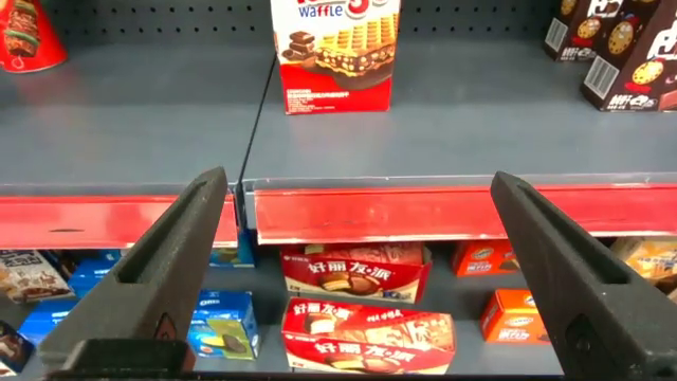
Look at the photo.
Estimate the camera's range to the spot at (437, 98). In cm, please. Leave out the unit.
35.8
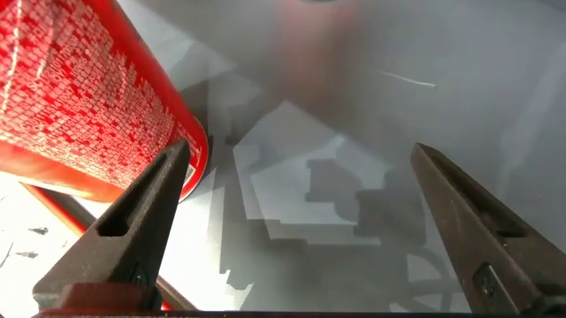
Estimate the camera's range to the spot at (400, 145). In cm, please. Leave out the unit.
17.7
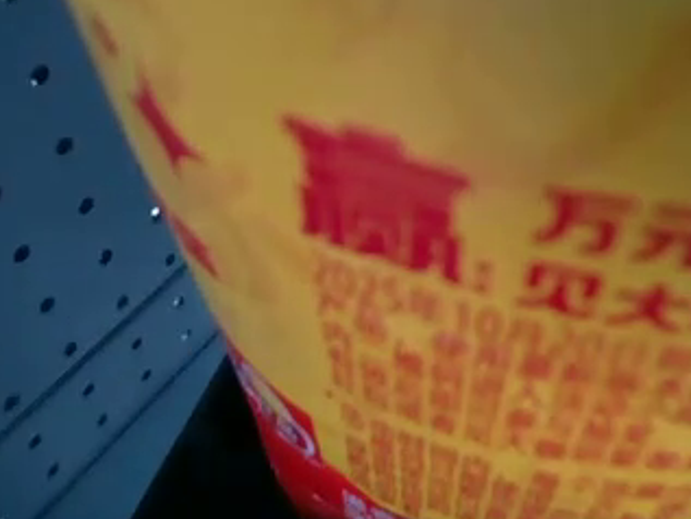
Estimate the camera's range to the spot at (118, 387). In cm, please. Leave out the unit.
28.1
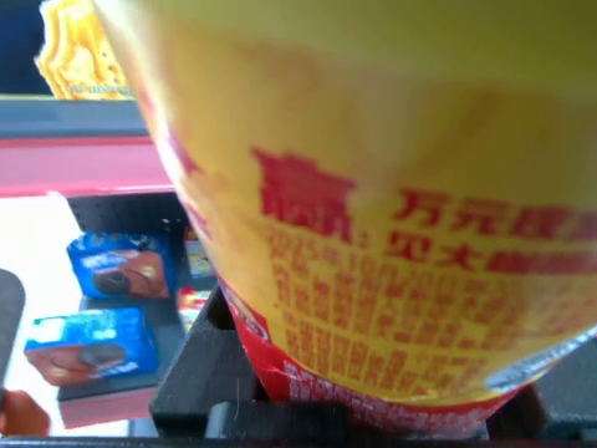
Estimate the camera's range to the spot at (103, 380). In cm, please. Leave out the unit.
52.3
